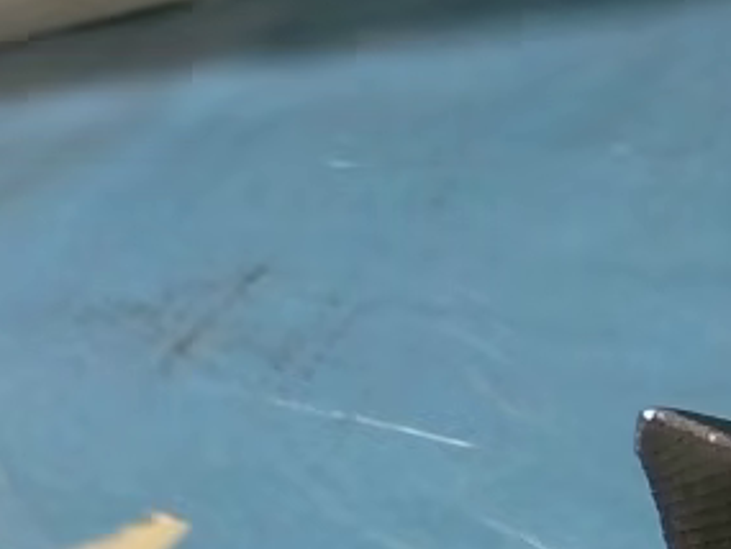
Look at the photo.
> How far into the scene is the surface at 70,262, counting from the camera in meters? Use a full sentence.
The surface at 70,262 sits 0.437 meters from the camera.
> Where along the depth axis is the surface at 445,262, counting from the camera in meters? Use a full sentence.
The z-distance from the camera to the surface at 445,262 is 0.326 meters.
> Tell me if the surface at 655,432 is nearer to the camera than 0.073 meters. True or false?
false
